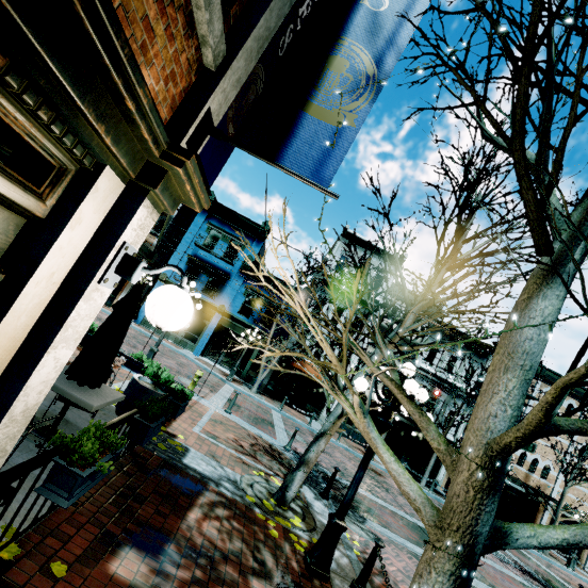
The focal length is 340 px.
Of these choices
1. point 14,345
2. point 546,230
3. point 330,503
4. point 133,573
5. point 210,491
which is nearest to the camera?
point 14,345

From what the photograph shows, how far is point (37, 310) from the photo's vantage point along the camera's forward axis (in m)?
1.95

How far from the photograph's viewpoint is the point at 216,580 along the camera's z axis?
4.04m

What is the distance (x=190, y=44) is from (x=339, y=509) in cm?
630

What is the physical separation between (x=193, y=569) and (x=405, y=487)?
3.29 metres

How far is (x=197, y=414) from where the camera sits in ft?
33.9

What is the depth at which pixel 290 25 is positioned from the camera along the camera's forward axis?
3442 millimetres

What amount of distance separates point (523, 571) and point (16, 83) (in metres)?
20.8

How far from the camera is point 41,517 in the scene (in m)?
3.37

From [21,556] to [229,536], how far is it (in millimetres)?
2890

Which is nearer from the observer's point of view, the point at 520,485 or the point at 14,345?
the point at 14,345

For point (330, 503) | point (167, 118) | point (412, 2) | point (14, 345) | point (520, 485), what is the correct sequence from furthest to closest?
point (520, 485) > point (330, 503) > point (412, 2) > point (167, 118) > point (14, 345)

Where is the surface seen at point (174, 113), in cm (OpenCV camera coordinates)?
(-81, -121, 228)

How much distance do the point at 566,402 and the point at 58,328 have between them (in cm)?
3461

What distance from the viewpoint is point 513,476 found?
84.3ft

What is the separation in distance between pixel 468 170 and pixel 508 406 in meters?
6.45

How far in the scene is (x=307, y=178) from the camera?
2.44 m

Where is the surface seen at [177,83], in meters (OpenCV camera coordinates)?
(-0.75, -1.34, 2.16)

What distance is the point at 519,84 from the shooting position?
232 centimetres

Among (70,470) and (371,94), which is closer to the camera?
(371,94)

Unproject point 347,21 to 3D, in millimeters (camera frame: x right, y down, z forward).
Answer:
(404, -2089, 2691)

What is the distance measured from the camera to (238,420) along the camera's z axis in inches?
493

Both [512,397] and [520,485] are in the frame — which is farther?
[520,485]
